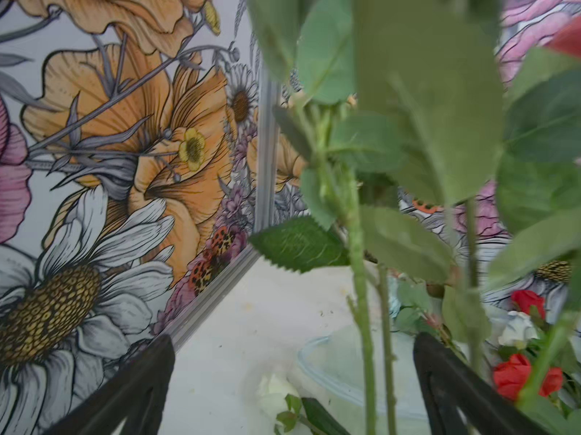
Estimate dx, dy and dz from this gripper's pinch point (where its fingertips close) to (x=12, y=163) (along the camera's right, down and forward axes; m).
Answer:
(-0.238, -0.091, 0.115)

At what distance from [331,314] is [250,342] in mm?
153

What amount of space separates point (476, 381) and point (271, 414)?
0.296m

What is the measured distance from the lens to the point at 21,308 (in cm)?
24.8

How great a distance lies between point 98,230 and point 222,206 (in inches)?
9.21

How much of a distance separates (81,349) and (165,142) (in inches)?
10.56

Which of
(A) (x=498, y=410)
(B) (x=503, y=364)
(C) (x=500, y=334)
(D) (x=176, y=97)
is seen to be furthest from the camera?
(C) (x=500, y=334)

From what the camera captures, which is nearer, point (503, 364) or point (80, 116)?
point (80, 116)

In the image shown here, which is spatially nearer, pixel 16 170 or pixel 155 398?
pixel 155 398

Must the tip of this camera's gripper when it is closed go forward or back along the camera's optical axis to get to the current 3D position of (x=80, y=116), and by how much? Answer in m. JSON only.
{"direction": "forward", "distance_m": 0.148}

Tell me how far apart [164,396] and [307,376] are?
322 millimetres

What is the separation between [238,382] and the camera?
13.71 inches

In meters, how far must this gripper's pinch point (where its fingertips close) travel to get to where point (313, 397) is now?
0.304

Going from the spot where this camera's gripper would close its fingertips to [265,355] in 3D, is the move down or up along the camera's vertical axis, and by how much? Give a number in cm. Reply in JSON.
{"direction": "down", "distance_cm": 15.1}

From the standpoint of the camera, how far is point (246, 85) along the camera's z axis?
0.469 metres

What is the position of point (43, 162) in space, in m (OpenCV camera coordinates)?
(-0.228, -0.048, 0.230)

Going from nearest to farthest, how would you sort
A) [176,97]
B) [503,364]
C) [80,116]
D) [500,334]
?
1. [80,116]
2. [176,97]
3. [503,364]
4. [500,334]

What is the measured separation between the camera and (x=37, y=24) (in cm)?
20.0

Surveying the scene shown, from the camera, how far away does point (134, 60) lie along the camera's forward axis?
0.274 metres

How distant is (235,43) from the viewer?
0.410 m

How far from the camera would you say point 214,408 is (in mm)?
320

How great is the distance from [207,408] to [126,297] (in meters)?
0.179

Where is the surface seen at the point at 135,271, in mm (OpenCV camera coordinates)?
(-220, 72, 357)

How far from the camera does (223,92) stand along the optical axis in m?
0.416

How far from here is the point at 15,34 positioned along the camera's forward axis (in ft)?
0.628

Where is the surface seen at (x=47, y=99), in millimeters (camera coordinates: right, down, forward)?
(-215, -98, 219)

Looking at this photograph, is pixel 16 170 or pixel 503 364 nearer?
pixel 16 170
